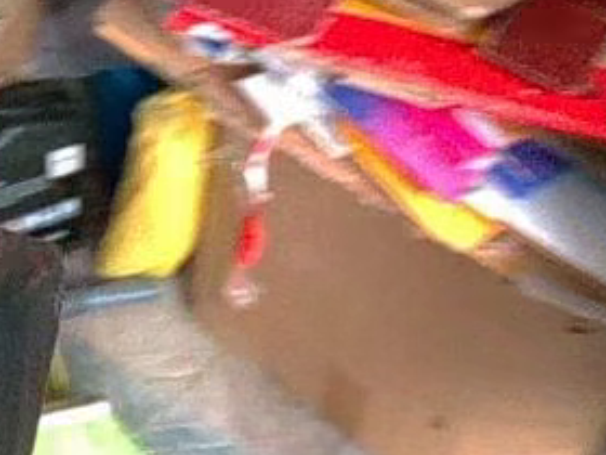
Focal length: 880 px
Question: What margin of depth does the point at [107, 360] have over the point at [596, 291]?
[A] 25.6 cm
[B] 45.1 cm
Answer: [B] 45.1 cm

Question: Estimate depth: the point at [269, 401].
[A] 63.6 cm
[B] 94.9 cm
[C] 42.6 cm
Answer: [B] 94.9 cm

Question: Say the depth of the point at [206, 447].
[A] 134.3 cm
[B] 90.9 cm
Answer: [B] 90.9 cm

